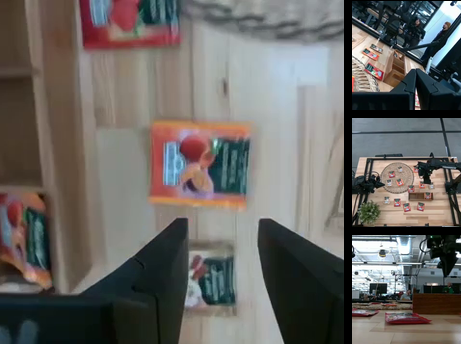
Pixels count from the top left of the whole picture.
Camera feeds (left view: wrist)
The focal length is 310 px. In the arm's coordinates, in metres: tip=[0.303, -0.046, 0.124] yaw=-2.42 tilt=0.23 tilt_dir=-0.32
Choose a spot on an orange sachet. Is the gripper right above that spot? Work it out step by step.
Orange sachet: at (200, 165)
Going straight down, the gripper lands at: (227, 170)
Error right in the picture ≈ -0.020 m
Error up in the picture ≈ 0.003 m
Picture right, in the arm's axes = (cos(yaw), sin(yaw)) = (cos(-2.42), sin(-2.42)) = (-0.751, -0.661)
Picture up, in the arm's axes = (-sin(yaw), cos(yaw)) = (0.661, -0.751)
Move = error right × picture right + error up × picture up = -0.020 × (-0.751, -0.661) + 0.003 × (0.661, -0.751) = (0.017, 0.011) m
Target = tip + move = (0.303, -0.046) + (0.017, 0.011) = (0.320, -0.035) m
Distance to move = √(0.017² + 0.011²) = 0.02025 m
Lined up (within 0.02 m)? 0.02025 ≥ 0.02, so no
